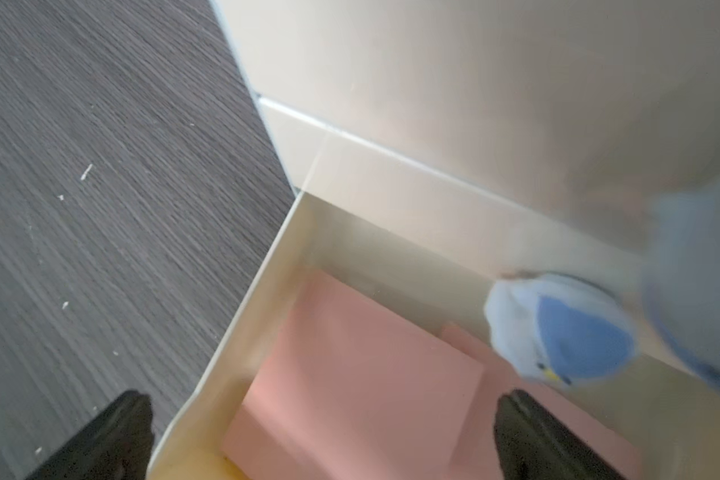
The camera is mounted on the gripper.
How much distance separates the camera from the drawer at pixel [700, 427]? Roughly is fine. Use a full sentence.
The distance from the camera to the drawer is 144 millimetres.
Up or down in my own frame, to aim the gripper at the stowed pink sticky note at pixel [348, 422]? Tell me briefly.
Move the gripper down.
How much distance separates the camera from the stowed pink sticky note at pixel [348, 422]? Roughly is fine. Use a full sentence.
The distance from the camera to the stowed pink sticky note at pixel [348, 422] is 145 millimetres.
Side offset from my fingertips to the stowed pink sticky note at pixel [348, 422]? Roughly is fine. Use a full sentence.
To be in line with the stowed pink sticky note at pixel [348, 422], the fingertips should slide 6 millimetres right.
